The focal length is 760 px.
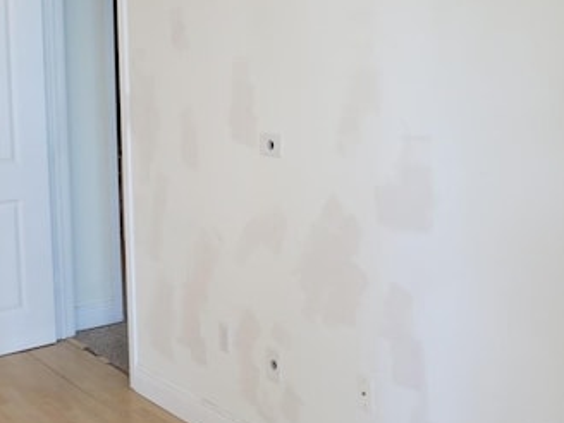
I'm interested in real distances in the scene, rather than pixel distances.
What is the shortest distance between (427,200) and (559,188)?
400 millimetres

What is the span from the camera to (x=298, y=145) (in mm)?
2508

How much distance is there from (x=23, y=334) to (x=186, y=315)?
1.34 metres

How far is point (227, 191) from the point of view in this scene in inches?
112

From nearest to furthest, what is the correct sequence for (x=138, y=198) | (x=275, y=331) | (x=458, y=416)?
1. (x=458, y=416)
2. (x=275, y=331)
3. (x=138, y=198)

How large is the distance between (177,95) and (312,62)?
32.1 inches

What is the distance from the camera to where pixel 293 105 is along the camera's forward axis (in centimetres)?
250

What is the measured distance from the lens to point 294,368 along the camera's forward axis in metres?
2.67

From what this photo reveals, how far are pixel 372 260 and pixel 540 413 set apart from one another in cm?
64

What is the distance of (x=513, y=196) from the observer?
1912 millimetres

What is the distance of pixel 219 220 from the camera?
2.92 m

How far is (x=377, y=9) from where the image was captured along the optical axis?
2.17 m

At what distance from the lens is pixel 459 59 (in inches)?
78.3

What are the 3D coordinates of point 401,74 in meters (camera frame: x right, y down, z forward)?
(0.34, -0.39, 2.14)

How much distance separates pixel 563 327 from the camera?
1862 millimetres

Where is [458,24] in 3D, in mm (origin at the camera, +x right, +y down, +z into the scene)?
(466, -494, 1982)

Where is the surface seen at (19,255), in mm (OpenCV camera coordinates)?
(-1386, 229, 3996)

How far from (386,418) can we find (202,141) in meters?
1.25

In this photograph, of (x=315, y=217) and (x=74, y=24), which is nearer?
(x=315, y=217)

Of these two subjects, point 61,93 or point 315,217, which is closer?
point 315,217

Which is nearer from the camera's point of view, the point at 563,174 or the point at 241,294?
the point at 563,174

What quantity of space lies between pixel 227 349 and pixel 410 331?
0.96 metres

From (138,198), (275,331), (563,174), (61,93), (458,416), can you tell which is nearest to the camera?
(563,174)
